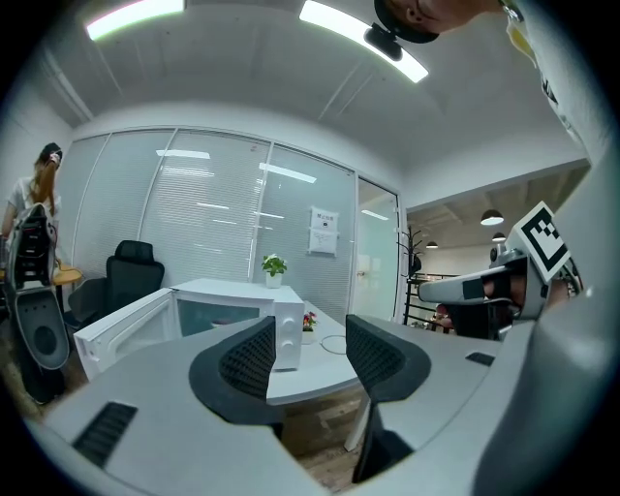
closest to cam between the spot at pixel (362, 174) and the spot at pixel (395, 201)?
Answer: The spot at pixel (362, 174)
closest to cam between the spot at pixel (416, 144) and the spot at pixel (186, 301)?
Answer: The spot at pixel (186, 301)
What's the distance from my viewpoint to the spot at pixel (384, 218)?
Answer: Approx. 2.04 m
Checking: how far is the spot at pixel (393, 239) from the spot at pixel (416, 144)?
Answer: Approx. 1.87 m
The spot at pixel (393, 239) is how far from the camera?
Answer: Approx. 2.08 m
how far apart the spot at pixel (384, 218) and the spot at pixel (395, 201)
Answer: Approx. 0.50 m
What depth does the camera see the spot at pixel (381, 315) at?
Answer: Approx. 1.89 m
